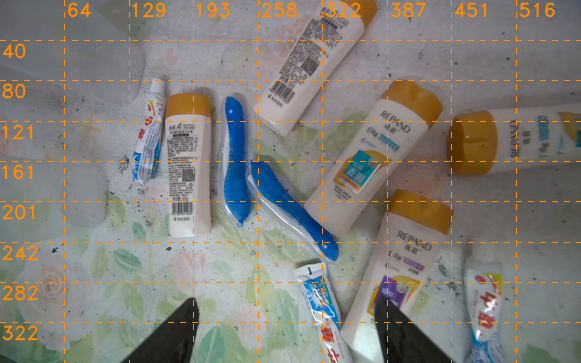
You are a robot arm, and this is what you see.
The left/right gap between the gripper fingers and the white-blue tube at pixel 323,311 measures 32 mm to the right.
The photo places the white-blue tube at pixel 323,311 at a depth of 171 mm.
